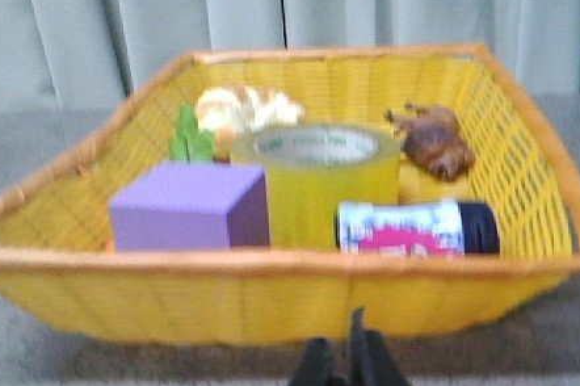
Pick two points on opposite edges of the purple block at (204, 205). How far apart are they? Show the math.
True span: about 8.2 cm
Edges: (109, 207), (268, 204)
Span in pixels = sqrt((268 - 109)^2 + (207 - 204)^2) = 159 px
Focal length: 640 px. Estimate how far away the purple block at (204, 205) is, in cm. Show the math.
Distance = focal length * true span / span in pixels = 640 * 8.2 / 159 = 33.0 cm
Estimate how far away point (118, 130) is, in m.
0.472
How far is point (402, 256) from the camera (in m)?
0.259
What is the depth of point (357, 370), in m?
0.098
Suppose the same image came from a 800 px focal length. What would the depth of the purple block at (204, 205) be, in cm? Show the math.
Distance = focal length * true span / span in pixels = 800 * 8.2 / 159 = 41.3 cm
